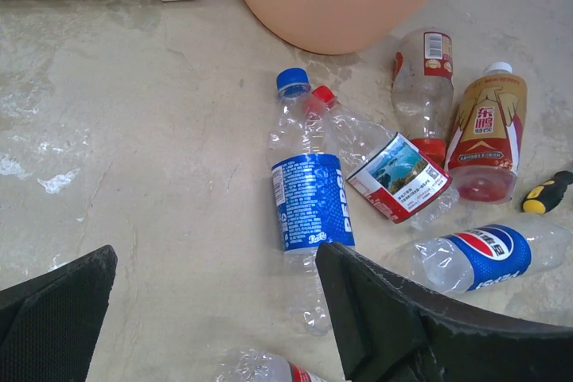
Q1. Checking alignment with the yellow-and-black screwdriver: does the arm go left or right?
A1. The yellow-and-black screwdriver? right.

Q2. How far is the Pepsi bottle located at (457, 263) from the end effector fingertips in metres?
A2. Roughly 0.255 m.

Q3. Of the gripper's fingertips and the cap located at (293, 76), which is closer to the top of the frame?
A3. The cap located at (293, 76) is closer to the top edge than the gripper's fingertips.

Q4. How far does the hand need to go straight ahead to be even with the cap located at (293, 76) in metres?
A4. Still 0.210 m.

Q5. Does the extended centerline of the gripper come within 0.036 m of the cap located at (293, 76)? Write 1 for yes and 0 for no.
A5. 0

